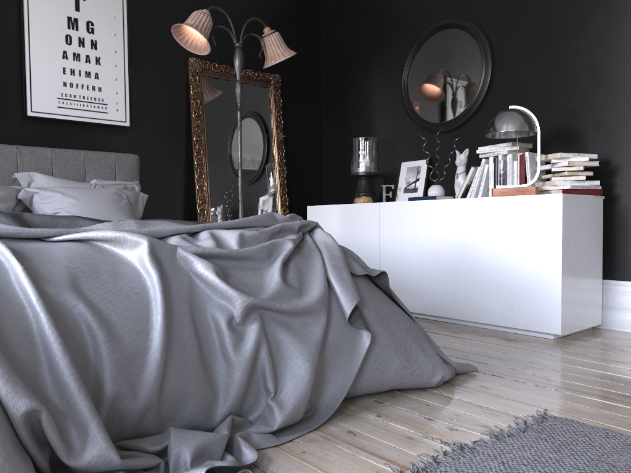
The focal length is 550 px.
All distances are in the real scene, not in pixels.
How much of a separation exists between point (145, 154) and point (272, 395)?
326cm

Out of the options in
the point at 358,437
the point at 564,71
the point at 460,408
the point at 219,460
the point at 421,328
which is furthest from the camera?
the point at 564,71

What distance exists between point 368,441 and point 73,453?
0.90 metres

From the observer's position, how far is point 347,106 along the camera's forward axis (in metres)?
5.53

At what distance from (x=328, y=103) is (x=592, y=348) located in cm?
367

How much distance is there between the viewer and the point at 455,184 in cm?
415

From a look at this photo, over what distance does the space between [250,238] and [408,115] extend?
10.0 ft

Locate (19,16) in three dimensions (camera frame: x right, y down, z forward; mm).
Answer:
(-2155, -1678, 3976)

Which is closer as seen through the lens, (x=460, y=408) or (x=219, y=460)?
(x=219, y=460)

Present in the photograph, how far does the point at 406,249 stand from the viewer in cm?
414

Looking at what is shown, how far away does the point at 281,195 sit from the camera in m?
5.33

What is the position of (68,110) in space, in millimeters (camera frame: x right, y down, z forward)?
(-1880, -1043, 4162)

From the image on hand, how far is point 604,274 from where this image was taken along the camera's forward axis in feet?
12.0

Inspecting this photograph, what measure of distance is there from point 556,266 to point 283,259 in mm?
1908

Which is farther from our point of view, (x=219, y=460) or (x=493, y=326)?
(x=493, y=326)

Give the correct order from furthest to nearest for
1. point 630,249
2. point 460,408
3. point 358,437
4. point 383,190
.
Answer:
point 383,190 → point 630,249 → point 460,408 → point 358,437

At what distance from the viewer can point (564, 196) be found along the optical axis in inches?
127

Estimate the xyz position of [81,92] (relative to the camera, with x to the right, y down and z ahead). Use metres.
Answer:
(-1.81, -1.20, 4.22)

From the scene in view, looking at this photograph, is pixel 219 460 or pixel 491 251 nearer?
pixel 219 460

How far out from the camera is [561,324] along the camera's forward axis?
10.6ft

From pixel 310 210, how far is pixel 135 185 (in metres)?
1.55

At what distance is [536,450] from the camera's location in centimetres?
171

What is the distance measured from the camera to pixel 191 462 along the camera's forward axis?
1540mm
